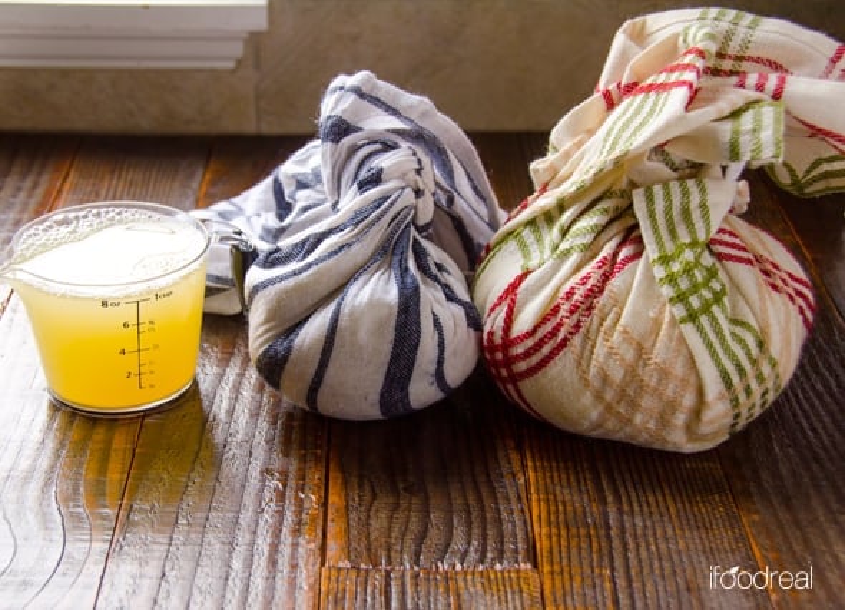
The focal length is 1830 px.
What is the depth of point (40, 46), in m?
1.198
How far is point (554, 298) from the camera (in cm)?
87.6
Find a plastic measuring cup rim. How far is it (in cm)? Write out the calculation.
Position in the image: (95, 209)
Opposite edges: (9, 251), (205, 228)
Size in the image = √((205 - 9)² + (251 - 228)²) = 197 px
True size ≈ 9.7 cm
Depth = focal length × true size / size in the image = 1830 × 9.7 / 197 = 90.1 cm
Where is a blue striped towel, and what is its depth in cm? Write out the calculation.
Position in the image: (367, 255)
Opposite edges: (347, 418), (390, 86)
Size in the image = √((390 - 347)² + (418 - 86)²) = 335 px
True size ≈ 16.2 cm
Depth = focal length × true size / size in the image = 1830 × 16.2 / 335 = 88.5 cm
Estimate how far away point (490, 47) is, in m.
1.223
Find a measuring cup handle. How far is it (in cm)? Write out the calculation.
Position in the image: (227, 267)
Opposite edges: (225, 221), (229, 314)
Size in the image = √((229 - 225)² + (314 - 221)²) = 93 px
True size ≈ 5.0 cm
Depth = focal length × true size / size in the image = 1830 × 5.0 / 93 = 98.4 cm
